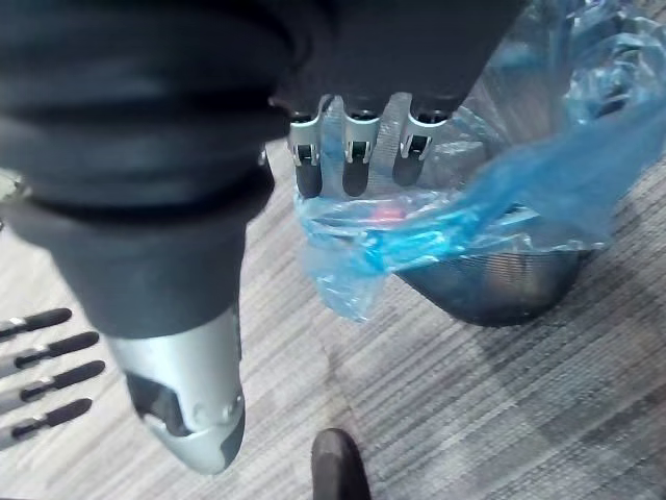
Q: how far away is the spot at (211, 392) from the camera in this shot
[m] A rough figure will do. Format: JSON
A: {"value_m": 0.12}
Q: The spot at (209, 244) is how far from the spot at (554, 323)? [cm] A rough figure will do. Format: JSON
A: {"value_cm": 43}
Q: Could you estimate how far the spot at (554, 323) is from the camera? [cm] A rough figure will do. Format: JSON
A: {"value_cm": 37}
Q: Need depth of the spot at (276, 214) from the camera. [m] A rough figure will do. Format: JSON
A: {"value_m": 0.79}
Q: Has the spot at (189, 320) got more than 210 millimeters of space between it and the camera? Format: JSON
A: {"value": false}
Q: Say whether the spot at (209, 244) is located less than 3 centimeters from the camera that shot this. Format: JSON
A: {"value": false}
